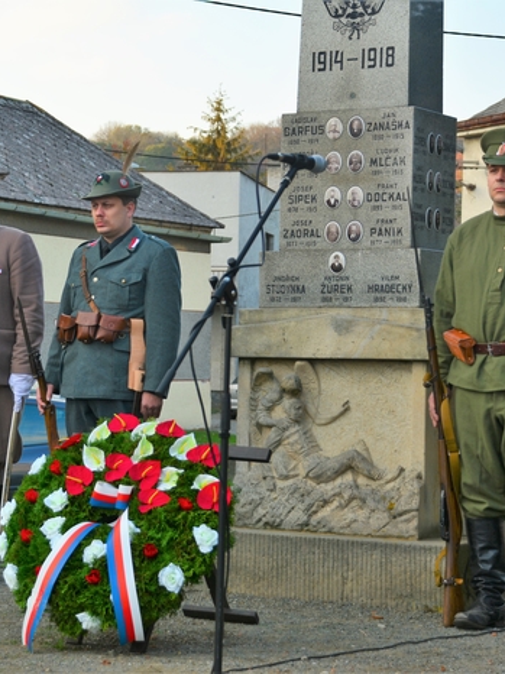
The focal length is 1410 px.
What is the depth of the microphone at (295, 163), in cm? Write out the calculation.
Opposite edges: (263, 158), (326, 165)
True size across the view ≈ 24.6 cm
Size in pixels = √((326 - 263)² + (165 - 158)²) = 63 px
Depth = focal length · true size / size in pixels = 1410 · 24.6 / 63 = 550.6 cm
